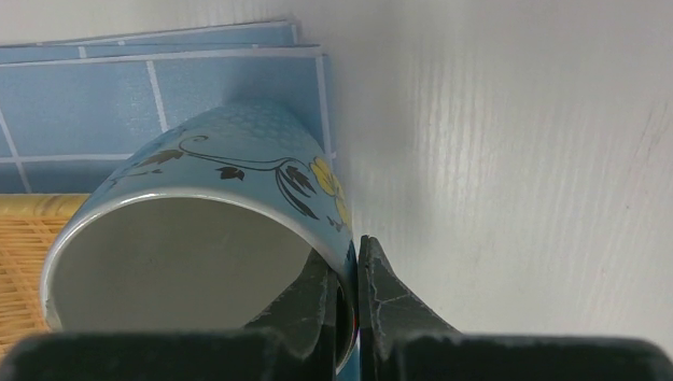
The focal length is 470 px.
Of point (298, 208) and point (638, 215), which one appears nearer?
point (298, 208)

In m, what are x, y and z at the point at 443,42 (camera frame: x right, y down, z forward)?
(0.047, -0.065, 0.202)

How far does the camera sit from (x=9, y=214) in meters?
0.229

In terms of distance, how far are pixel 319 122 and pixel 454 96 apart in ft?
0.208

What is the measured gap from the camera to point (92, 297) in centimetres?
13.6

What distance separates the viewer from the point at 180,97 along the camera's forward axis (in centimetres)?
22.1

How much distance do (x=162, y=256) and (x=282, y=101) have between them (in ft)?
0.302

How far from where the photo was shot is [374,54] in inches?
8.14

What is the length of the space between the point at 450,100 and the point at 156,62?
0.446ft

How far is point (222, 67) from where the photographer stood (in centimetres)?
21.4

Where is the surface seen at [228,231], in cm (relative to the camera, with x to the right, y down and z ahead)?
(-4.0, 1.6, 17.6)

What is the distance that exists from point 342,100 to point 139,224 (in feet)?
0.350

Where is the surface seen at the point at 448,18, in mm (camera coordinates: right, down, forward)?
(48, -74, 198)

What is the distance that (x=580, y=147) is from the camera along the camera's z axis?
216 millimetres

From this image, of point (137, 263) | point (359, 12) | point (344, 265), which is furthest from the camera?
point (359, 12)

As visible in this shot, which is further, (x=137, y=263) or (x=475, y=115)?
(x=475, y=115)

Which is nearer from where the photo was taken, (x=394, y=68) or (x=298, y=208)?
(x=298, y=208)

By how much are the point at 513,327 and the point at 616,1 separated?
0.175 metres

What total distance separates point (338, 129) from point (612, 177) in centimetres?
13.5

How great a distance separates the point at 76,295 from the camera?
0.425ft

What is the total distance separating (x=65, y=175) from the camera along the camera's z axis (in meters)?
0.245

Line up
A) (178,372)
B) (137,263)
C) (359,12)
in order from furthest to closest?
1. (359,12)
2. (137,263)
3. (178,372)

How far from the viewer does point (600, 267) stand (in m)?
0.242
